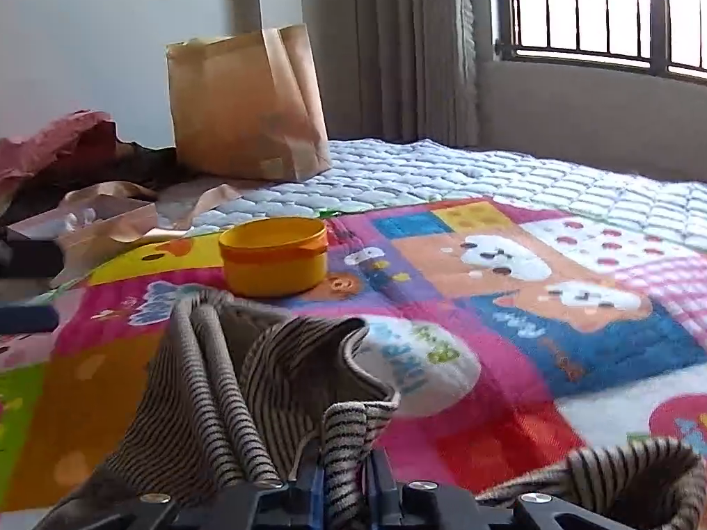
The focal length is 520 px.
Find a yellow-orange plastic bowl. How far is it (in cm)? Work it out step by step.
Pixel: (275, 257)
Endpoints: (223, 265), (327, 250)
Apparent span = √((327 - 223)² + (265 - 250)²) = 105 px
True span ≈ 11.6 cm
Distance = focal length × true span / apparent span = 520 × 11.6 / 105 = 57.4 cm
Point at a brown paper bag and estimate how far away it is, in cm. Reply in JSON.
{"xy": [247, 104], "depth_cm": 97.8}
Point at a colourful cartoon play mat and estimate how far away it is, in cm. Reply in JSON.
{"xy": [581, 313], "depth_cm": 45.8}
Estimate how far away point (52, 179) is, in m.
0.990
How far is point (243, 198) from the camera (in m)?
0.979
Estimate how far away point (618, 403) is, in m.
0.351
